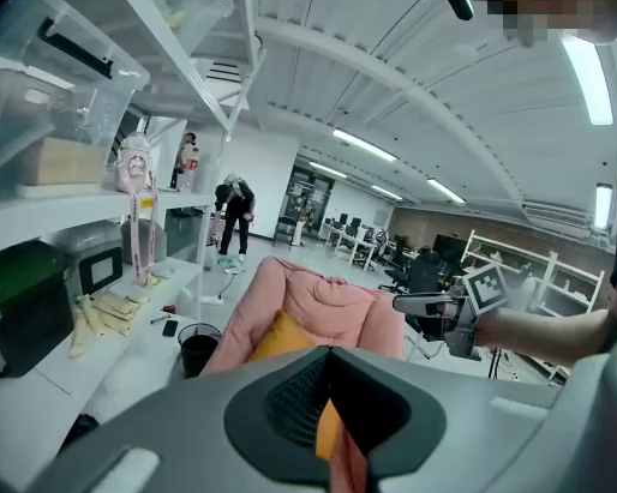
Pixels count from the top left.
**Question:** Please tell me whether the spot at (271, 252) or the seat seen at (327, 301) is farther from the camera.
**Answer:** the spot at (271, 252)

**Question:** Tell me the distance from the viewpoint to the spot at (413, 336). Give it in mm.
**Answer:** around 1929 millimeters

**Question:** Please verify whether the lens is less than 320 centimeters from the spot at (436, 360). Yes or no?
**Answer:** yes

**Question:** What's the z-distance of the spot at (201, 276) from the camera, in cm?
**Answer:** around 110.3 centimeters

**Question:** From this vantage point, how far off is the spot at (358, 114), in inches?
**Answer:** around 102.6 inches

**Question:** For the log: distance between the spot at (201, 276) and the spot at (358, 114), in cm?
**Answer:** around 320.5 centimeters

